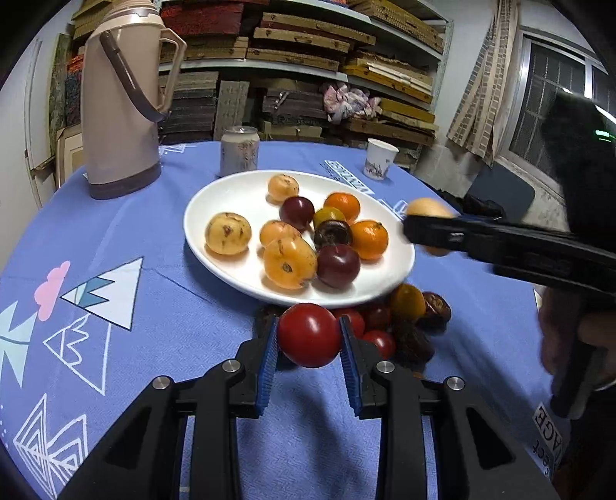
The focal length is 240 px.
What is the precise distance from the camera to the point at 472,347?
0.638 feet

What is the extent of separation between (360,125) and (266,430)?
146.3 cm

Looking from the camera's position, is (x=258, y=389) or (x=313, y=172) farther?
(x=313, y=172)

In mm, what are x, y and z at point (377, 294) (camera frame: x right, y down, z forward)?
(53, 26, 178)

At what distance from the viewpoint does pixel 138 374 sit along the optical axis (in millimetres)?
125

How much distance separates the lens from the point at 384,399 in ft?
0.211

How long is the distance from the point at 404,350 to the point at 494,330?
16.4cm

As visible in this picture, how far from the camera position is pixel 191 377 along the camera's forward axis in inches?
5.39

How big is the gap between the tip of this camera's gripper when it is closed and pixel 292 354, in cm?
3.0

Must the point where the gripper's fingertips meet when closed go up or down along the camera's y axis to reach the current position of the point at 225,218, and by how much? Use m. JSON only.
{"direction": "up", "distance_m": 0.073}

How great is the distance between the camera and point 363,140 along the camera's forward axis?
1.324 meters

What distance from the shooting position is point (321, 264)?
19.8cm

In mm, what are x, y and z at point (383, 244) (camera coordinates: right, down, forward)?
(79, -18, 243)

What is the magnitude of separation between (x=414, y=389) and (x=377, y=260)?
0.669ft

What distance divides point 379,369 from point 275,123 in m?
1.397

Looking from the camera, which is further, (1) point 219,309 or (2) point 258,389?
(1) point 219,309

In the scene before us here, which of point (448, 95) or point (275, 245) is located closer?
point (275, 245)

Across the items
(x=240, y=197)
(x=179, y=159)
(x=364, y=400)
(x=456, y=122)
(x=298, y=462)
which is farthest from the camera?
(x=456, y=122)

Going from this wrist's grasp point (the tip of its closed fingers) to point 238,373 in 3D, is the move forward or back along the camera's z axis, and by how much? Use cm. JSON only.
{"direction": "back", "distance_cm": 5.8}

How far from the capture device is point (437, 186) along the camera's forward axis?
1.532 metres

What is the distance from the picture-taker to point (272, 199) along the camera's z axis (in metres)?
0.322

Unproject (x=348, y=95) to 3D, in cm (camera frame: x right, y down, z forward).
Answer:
(23.4, -99.0, 114.2)

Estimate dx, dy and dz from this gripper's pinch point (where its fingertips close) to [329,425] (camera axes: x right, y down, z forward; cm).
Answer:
(1.4, 7.4, 0.0)

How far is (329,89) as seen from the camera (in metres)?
1.147

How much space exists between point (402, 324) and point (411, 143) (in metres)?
1.692

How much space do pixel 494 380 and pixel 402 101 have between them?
1.734 metres

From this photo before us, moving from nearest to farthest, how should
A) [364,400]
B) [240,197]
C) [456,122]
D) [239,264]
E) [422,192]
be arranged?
[364,400] → [239,264] → [240,197] → [422,192] → [456,122]
